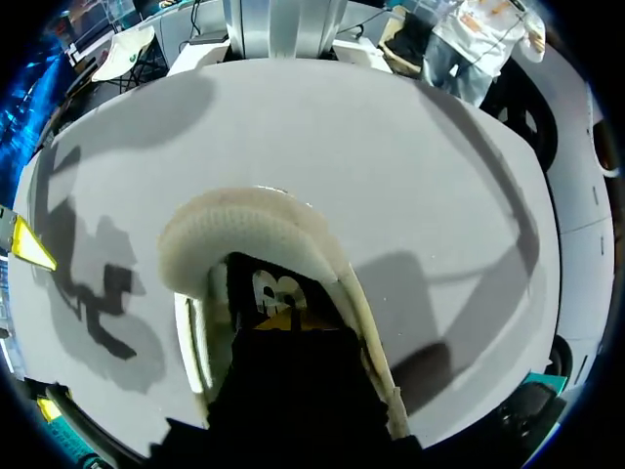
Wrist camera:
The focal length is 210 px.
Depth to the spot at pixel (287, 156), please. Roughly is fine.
17 centimetres
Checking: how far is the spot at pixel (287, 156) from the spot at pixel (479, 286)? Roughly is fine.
25 centimetres
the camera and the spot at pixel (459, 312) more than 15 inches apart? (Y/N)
N
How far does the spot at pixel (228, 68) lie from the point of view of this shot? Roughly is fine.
19 centimetres
